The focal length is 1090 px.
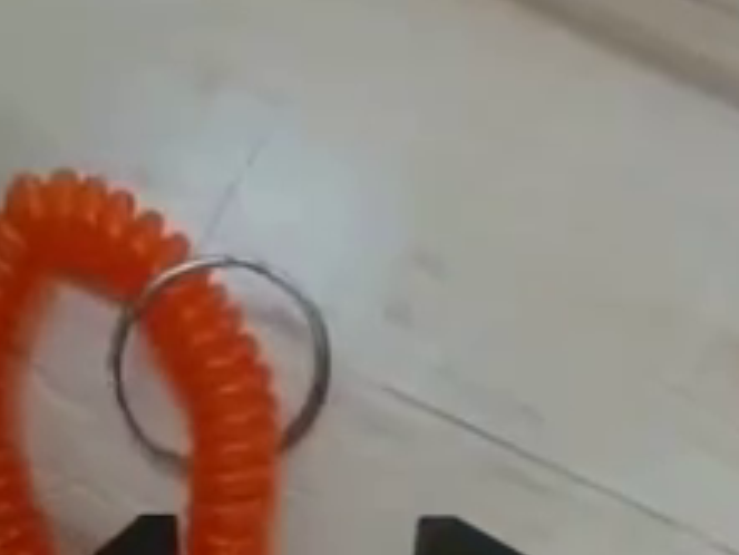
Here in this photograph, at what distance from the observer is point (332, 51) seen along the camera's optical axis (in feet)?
0.431

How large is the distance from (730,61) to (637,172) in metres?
0.017

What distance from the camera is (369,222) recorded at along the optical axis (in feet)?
0.417

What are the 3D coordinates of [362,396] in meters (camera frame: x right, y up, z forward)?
(-0.001, -0.013, 0.123)

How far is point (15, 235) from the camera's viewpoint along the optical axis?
0.121 m

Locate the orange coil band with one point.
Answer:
[95, 449]

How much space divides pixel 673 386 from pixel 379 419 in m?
0.033

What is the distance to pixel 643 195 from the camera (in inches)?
5.15

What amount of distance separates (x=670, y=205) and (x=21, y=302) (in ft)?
0.244

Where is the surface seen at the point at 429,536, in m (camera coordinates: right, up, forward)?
(0.005, -0.024, 0.099)

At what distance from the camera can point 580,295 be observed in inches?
5.02

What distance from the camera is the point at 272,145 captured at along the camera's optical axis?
5.05 inches

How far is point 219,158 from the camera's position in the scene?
12.7 cm

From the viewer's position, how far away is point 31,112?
0.127 meters

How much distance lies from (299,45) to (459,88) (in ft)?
0.063
